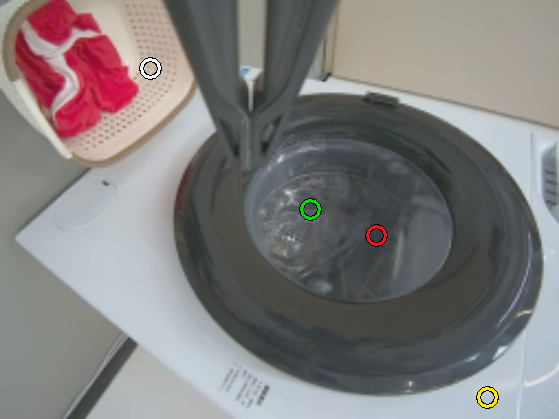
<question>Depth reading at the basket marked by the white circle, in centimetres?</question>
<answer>55.4</answer>
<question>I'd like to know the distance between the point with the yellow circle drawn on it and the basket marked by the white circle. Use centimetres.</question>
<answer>73.8</answer>
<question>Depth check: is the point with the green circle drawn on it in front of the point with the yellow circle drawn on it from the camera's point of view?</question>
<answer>No.</answer>
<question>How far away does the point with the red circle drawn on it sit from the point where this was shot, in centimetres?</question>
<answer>49.0</answer>
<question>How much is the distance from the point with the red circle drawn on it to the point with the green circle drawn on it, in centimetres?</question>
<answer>11.5</answer>
